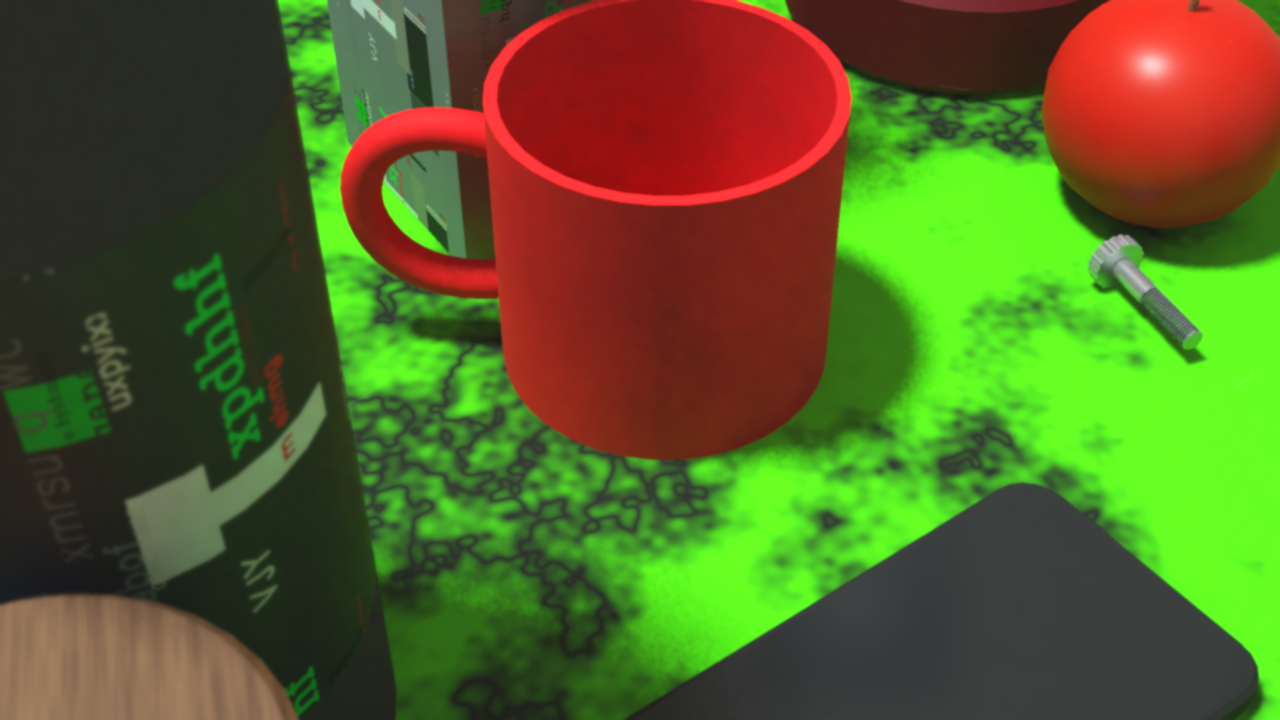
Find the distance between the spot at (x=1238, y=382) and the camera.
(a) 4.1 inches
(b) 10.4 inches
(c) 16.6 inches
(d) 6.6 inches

c

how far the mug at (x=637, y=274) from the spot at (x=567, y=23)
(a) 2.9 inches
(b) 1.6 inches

a

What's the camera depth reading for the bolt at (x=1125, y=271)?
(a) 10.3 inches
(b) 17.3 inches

b

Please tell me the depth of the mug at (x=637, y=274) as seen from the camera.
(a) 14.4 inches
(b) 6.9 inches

a

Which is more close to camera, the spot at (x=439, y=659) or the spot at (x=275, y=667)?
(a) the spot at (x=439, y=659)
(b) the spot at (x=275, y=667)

b

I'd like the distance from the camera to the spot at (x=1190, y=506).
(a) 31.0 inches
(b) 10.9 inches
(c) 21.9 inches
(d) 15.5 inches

d

